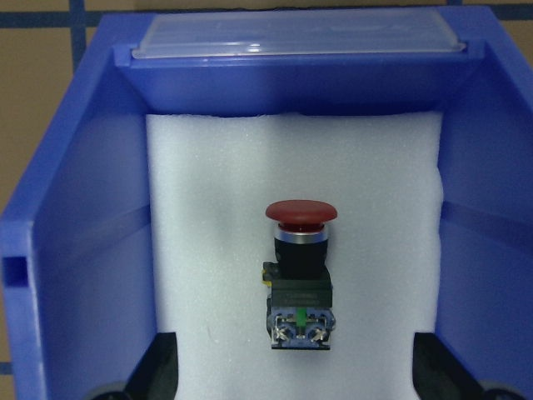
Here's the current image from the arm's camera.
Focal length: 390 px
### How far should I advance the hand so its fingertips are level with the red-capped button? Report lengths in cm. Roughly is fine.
4 centimetres

